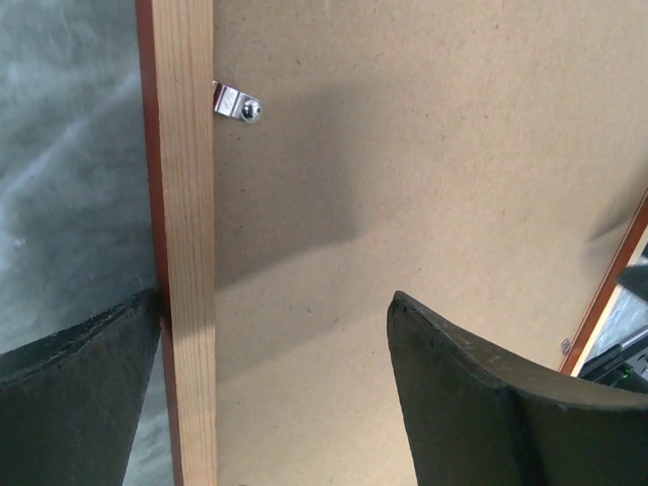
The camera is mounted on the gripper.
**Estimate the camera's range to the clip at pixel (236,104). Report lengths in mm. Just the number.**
129

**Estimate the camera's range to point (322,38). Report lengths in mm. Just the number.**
135

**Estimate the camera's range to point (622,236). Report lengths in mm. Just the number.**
329

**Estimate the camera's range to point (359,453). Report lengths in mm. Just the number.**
265

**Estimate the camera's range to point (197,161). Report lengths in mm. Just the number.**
123

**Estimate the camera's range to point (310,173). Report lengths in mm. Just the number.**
155

